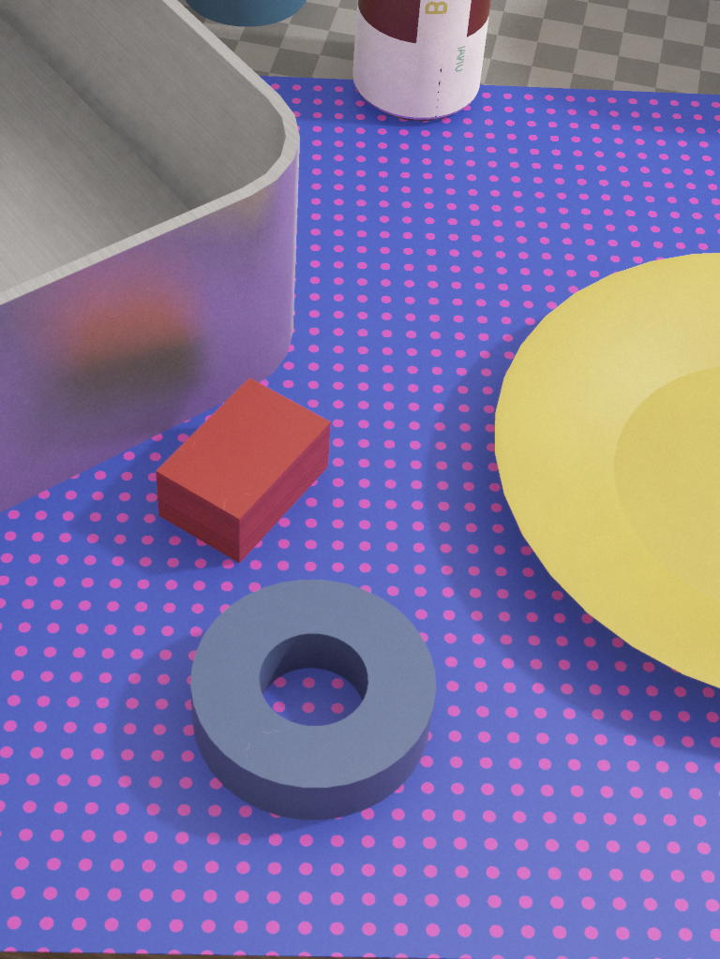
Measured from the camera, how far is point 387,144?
674mm

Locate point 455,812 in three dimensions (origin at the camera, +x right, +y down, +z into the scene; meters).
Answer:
(0.028, 0.097, 0.484)

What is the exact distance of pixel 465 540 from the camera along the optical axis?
1.796ft

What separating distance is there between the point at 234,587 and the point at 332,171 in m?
0.206

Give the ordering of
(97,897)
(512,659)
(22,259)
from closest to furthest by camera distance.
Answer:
1. (97,897)
2. (512,659)
3. (22,259)

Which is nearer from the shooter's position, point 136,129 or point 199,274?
point 199,274

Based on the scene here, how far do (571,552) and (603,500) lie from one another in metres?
0.034

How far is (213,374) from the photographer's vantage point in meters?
0.566

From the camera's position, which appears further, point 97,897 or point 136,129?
point 136,129

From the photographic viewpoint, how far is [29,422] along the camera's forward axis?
1.716 ft

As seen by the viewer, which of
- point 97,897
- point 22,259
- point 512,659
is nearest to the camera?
point 97,897

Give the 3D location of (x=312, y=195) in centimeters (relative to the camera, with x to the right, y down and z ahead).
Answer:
(-1.9, -11.1, 65.2)

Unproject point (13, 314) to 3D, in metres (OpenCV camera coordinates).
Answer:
(-0.101, -0.048, 0.486)

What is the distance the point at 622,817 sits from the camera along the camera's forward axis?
0.486 m

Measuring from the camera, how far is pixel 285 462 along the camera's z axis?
1.754 feet

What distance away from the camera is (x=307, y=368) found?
0.593 meters

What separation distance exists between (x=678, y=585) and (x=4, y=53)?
0.364 m

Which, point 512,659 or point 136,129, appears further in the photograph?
point 136,129

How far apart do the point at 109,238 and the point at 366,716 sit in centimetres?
23.5

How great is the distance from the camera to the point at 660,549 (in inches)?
21.45

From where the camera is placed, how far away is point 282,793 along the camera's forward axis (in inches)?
18.49

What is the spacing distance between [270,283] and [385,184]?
123 mm

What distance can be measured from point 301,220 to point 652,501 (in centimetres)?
18.2
